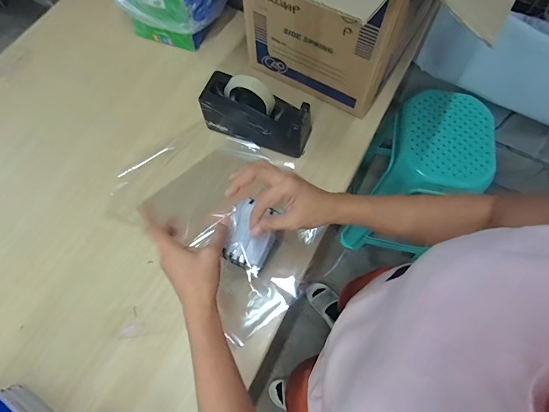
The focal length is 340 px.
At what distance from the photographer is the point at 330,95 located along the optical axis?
70.4cm

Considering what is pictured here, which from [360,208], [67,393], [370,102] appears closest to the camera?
[360,208]

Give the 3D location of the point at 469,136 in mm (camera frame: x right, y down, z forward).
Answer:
(600, -213, 1040)

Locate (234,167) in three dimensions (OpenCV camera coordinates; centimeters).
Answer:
(-7.7, -7.5, 66.0)

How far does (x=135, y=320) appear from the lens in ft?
1.85

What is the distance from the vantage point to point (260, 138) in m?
0.66

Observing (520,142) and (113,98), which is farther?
(520,142)

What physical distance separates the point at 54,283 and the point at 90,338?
13.1 centimetres

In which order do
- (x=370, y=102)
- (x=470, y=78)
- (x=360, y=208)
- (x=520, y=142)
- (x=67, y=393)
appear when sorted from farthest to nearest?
(x=520, y=142), (x=470, y=78), (x=370, y=102), (x=67, y=393), (x=360, y=208)

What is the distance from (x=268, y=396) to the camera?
132.8 cm

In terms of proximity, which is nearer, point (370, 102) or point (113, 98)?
point (370, 102)

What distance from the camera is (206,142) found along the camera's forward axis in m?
0.73

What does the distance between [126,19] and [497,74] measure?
1096 millimetres

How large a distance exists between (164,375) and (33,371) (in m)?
0.20

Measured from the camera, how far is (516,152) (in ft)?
4.66

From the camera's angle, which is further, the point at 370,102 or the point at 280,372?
the point at 280,372

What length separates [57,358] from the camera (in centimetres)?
57.4

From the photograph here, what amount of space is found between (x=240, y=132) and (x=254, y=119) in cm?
5.6

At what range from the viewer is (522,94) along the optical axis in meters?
1.10

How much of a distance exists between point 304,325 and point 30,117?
3.915 feet

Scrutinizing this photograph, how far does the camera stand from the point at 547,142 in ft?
4.18

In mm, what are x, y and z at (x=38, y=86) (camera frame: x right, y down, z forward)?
(-527, -267, 763)

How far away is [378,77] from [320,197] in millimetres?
327
